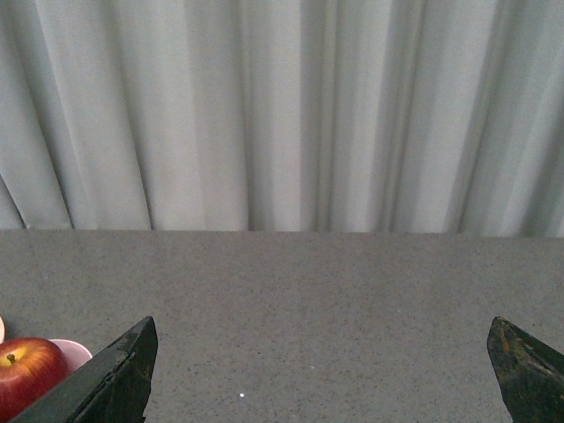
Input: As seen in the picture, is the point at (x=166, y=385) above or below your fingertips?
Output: below
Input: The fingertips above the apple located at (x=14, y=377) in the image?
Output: yes
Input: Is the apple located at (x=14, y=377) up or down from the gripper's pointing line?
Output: down
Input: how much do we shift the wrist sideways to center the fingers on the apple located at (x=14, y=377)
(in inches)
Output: left 9.4 inches
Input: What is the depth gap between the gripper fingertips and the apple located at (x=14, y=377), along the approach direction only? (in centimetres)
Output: 16.1 centimetres
